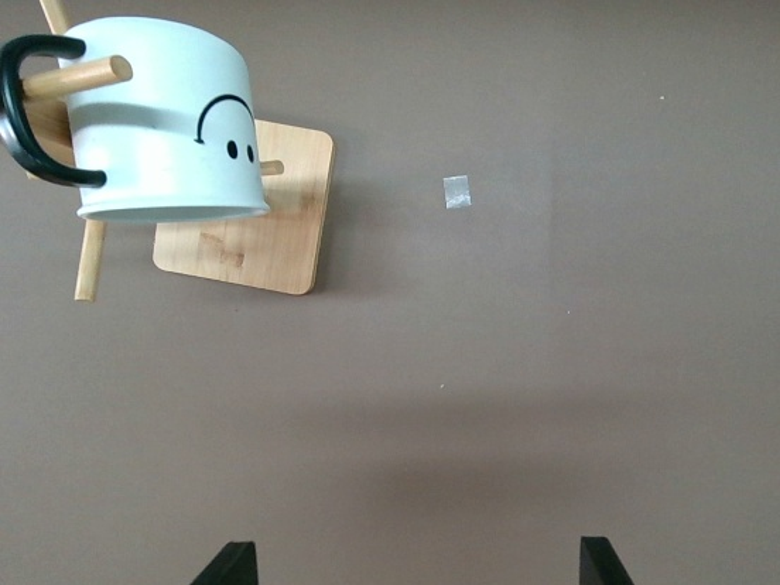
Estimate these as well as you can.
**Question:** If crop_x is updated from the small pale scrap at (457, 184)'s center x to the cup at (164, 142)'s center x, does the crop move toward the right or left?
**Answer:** left

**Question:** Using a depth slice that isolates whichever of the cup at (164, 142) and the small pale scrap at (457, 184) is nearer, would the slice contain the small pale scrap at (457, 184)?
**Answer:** no

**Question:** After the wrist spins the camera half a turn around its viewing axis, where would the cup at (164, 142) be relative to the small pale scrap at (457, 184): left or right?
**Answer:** right

